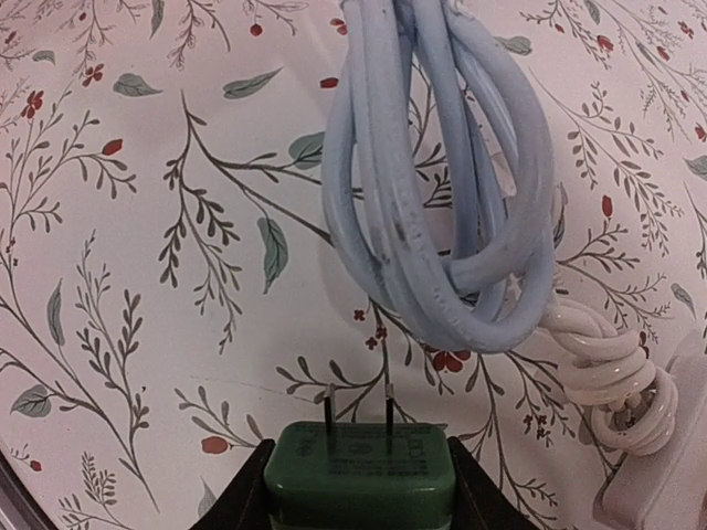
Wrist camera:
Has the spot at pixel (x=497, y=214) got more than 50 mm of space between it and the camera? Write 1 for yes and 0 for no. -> 1
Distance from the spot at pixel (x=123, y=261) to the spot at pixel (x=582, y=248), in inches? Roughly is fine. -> ~7 in.
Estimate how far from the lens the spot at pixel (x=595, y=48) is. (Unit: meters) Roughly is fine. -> ~0.15 m.
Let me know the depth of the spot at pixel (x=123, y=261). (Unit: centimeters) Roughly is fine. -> ~13 cm.
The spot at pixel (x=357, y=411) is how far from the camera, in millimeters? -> ~123 mm.
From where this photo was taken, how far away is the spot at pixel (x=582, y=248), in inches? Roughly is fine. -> ~5 in.
